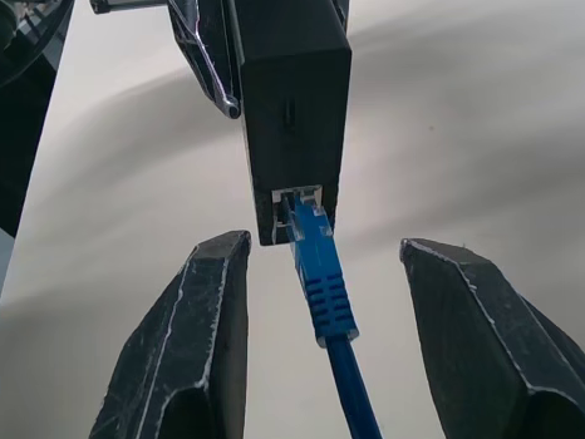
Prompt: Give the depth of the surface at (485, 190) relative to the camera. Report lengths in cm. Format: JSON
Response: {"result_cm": 22.4}

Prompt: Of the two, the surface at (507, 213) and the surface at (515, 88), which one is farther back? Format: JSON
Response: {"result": "surface at (515, 88)"}

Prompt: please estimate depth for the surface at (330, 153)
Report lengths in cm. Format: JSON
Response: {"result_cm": 10.6}

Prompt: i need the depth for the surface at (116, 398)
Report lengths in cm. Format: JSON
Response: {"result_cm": 6.1}

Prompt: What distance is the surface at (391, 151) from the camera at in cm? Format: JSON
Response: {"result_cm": 25.1}

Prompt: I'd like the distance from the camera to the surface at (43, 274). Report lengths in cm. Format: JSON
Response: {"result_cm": 27.7}

